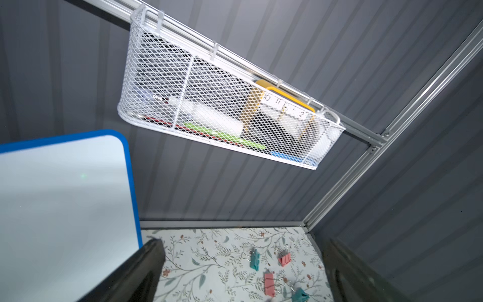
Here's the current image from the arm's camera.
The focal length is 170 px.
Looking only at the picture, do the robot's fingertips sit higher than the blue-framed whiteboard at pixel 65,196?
No.

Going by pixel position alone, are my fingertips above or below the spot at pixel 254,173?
In the camera image, the fingertips are below the spot at pixel 254,173.

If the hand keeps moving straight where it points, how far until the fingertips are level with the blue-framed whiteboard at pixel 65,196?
The fingertips would draw level with the blue-framed whiteboard at pixel 65,196 after a forward move of 0.058m.

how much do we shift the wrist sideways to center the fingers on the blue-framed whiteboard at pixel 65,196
Laterally, the blue-framed whiteboard at pixel 65,196 lies away from the gripper tips by 0.160m left.

